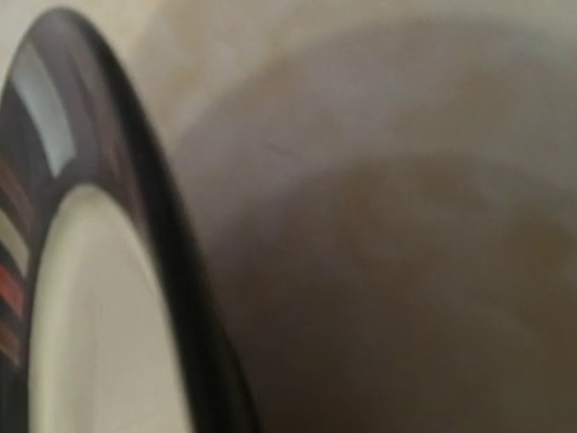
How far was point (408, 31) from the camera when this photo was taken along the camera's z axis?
0.16 meters

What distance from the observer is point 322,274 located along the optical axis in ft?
0.54

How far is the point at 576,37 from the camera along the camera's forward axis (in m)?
0.13

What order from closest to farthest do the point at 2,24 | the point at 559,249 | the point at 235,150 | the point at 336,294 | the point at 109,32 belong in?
the point at 559,249
the point at 336,294
the point at 235,150
the point at 109,32
the point at 2,24

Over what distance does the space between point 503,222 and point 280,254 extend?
0.06m

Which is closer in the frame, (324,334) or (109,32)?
(324,334)

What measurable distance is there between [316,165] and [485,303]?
0.06m

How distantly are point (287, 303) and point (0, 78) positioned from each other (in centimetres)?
24.6

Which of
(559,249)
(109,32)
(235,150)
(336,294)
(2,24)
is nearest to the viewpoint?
(559,249)

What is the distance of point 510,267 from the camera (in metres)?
0.13

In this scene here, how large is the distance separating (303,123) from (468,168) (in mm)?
50

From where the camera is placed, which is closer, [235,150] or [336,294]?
[336,294]

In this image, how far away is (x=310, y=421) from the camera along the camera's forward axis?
0.16 metres

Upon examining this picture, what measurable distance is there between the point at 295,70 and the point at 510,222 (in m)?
0.07

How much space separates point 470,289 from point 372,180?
3.5 cm

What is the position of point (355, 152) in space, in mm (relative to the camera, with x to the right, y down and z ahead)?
(15, -14, 162)

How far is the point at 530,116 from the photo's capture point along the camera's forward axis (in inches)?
5.17

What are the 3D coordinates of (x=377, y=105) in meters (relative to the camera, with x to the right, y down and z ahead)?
(0.020, -0.025, 0.160)

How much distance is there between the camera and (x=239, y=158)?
193 mm

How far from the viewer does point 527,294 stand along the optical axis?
0.414ft

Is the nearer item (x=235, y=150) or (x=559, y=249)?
(x=559, y=249)

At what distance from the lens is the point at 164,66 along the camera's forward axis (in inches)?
9.01

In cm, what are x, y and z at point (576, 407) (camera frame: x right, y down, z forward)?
(5.0, 3.2, 11.6)
